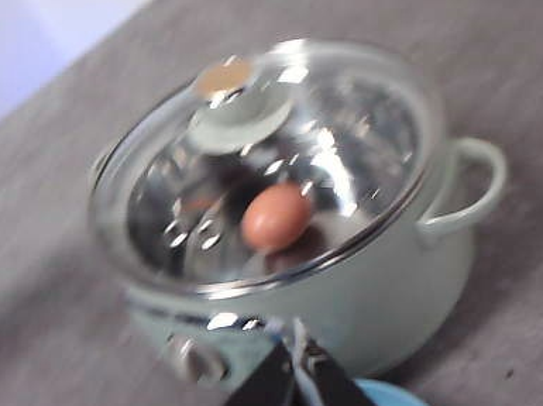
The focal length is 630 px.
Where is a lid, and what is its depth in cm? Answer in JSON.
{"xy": [320, 120], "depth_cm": 47.5}
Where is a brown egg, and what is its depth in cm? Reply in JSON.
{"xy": [277, 216], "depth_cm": 44.5}
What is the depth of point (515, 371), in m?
0.41
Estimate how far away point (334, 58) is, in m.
0.45
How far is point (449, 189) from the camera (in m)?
0.37
